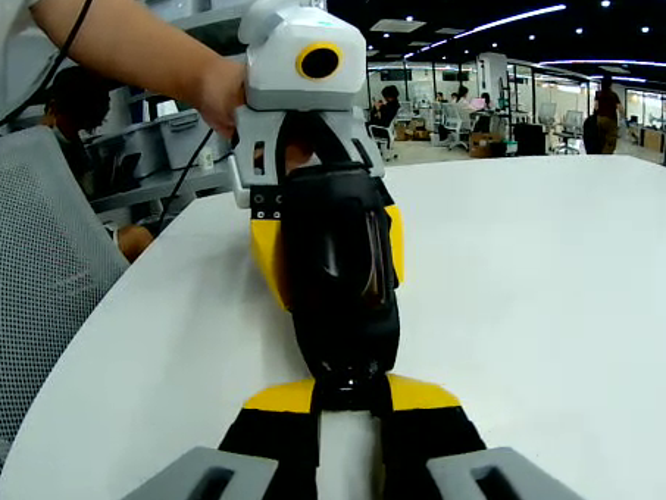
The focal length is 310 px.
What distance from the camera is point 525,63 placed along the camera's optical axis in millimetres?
4408

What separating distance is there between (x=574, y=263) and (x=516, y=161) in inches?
17.11

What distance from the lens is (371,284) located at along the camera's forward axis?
12.0cm

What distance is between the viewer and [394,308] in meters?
0.13

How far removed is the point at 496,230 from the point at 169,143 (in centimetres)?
125.0

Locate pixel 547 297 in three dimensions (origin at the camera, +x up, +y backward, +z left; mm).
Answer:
(-32, -156, -131)

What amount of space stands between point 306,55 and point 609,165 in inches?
28.16

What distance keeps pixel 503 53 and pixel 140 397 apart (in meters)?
6.68

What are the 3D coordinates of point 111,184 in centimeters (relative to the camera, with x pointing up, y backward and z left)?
(25.5, -104.3, 93.9)

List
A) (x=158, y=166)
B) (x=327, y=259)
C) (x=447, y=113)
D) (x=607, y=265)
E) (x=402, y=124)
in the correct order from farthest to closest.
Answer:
(x=402, y=124)
(x=447, y=113)
(x=158, y=166)
(x=607, y=265)
(x=327, y=259)

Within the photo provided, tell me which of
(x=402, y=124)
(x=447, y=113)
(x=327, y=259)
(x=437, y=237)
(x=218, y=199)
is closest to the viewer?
(x=327, y=259)

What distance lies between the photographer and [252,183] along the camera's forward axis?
0.564ft

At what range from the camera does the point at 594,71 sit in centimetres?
369.7

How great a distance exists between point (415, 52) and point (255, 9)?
20.192 ft

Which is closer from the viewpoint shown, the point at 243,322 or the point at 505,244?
the point at 243,322

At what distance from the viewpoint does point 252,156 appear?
7.03 inches

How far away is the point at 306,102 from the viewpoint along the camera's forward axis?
0.621 feet

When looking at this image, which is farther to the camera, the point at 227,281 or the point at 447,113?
the point at 447,113

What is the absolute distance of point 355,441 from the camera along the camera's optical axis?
0.334 feet

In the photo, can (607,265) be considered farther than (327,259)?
Yes

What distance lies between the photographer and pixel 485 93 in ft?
14.50

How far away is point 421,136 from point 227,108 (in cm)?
541.1

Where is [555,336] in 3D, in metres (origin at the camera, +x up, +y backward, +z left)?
(-0.047, -0.128, -0.114)
